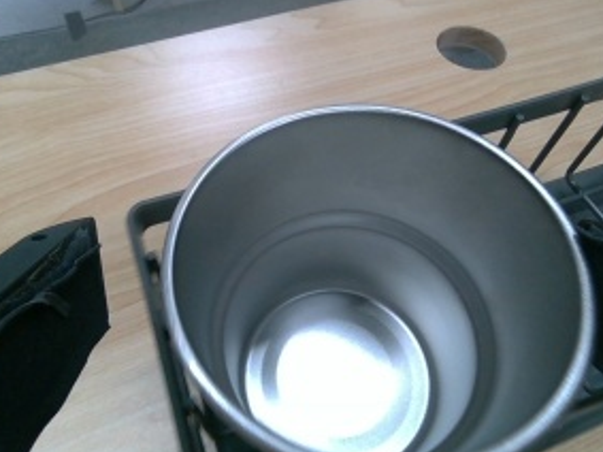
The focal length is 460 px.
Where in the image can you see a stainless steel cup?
[376,291]

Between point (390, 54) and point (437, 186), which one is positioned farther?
point (390, 54)

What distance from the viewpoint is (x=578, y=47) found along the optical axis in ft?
1.110

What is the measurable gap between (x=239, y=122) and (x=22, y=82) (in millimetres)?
150

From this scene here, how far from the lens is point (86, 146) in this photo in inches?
10.61

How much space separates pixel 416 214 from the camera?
5.01 inches

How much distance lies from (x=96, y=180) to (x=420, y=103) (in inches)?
8.05

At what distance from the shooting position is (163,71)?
1.009 feet

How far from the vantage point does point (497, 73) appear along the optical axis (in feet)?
1.047

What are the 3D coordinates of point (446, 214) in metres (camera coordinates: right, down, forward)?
(0.035, -0.003, 0.114)

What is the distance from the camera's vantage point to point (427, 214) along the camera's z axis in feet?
0.405

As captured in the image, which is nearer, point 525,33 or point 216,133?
point 216,133

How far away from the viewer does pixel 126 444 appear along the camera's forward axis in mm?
185

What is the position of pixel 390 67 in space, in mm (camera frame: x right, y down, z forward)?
(61, -109, 319)

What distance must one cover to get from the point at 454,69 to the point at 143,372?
272 mm

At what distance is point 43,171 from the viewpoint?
0.258m

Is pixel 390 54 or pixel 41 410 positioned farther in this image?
pixel 390 54

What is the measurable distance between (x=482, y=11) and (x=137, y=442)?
368 mm
